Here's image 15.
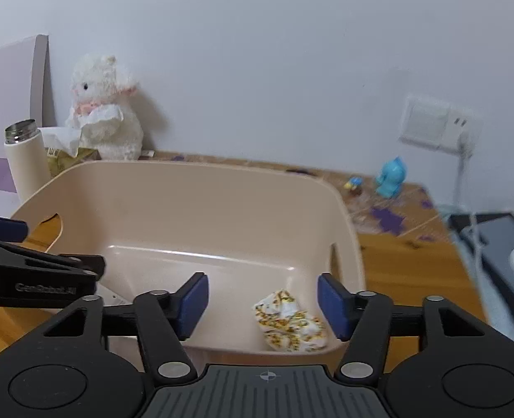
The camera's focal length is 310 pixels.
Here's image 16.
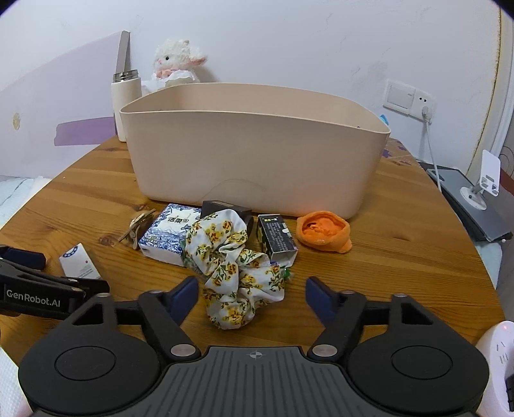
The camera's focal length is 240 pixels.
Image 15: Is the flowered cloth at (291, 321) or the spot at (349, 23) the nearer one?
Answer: The flowered cloth at (291, 321)
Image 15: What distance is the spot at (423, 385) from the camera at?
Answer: 4.7 cm
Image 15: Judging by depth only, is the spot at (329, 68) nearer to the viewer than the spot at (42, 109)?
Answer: Yes
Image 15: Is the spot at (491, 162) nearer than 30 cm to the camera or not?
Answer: No
